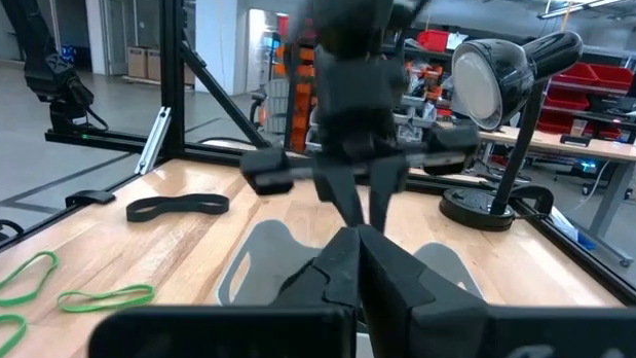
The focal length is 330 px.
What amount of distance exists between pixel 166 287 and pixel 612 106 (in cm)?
435.9

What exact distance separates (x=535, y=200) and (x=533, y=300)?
37.9 centimetres

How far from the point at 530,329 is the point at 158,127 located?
718 mm

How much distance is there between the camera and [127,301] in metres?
0.314

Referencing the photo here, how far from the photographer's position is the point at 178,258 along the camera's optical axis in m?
0.386

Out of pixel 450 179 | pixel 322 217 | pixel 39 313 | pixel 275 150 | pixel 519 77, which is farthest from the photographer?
pixel 450 179

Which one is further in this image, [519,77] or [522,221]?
[522,221]

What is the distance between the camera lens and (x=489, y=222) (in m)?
0.559

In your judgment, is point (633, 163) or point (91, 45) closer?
point (633, 163)

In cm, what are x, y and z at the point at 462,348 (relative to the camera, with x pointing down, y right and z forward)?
(2.0, 1.7, 3.9)

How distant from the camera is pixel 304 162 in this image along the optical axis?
0.277 metres

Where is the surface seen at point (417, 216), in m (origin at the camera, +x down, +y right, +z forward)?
(0.066, 0.175, 0.582)

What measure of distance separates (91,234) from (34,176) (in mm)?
2672

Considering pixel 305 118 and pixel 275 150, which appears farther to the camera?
pixel 305 118

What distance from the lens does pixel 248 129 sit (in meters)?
0.692

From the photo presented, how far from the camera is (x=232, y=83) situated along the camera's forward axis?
5247 millimetres

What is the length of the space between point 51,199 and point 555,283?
2.665 metres

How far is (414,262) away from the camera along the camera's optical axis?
0.245ft

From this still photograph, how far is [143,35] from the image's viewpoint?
5003mm

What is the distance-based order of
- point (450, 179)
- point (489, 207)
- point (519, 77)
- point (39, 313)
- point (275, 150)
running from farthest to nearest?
1. point (450, 179)
2. point (489, 207)
3. point (519, 77)
4. point (39, 313)
5. point (275, 150)

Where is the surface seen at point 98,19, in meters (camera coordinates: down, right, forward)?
(-2.308, -3.177, 4.831)

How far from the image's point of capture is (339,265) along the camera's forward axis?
75 millimetres

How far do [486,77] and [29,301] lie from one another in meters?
0.558
